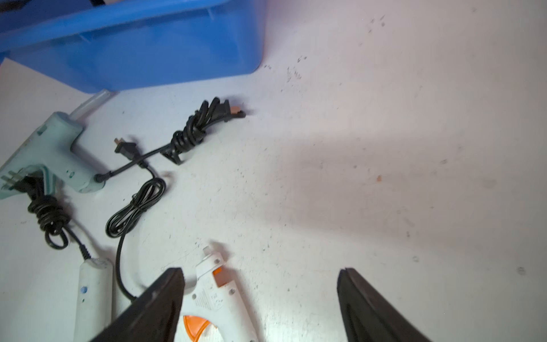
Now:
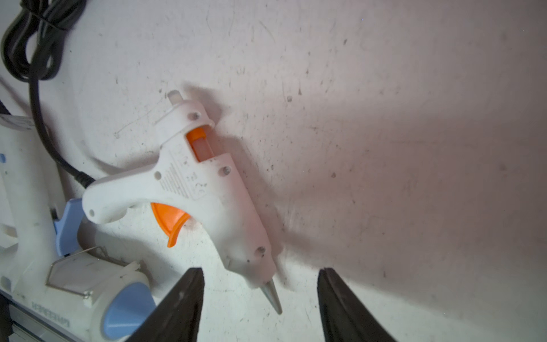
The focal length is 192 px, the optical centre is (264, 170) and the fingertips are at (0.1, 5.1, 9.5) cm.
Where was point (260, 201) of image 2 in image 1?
[251, 309]
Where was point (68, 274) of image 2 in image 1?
out of view
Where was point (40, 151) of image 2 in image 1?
[109, 283]
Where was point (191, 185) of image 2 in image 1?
[213, 301]
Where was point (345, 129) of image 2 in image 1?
[290, 264]
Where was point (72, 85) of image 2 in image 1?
[139, 238]
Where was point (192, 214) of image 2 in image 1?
[212, 320]
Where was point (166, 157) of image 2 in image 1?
[200, 285]
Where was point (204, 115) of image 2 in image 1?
[221, 259]
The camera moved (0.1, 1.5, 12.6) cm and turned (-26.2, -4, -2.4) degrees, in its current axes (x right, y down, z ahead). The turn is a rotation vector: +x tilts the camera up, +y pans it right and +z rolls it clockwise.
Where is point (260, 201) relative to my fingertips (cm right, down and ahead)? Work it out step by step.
Same point in image 1: (251, 309)
Lens distortion: small
Without the rotation = (251, 309) rotated by (26.2, 4, 2.4) degrees = (263, 202)
Parallax in x = 263 - 260 = 3 px, too small to triangulate
Estimated depth: about 12.1 cm
Right of the camera: about -0.3 cm
Down from the camera: about 1.8 cm
From the fingertips = (right, down, depth) - fingertips = (-0.3, 1.8, 12.1) - (0.1, 5.1, 9.5) = (-0.4, -3.3, 2.6) cm
Between the fingers? no
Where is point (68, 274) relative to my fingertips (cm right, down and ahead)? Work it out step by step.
Same point in image 1: out of view, so can't triangulate
Estimated depth: about 14.3 cm
Right of the camera: about -14.6 cm
Down from the camera: about 7.3 cm
From the fingertips = (right, down, depth) - fingertips = (-14.6, 7.3, 14.3) - (0.1, 5.1, 9.5) = (-14.7, 2.2, 4.8) cm
Between the fingers? no
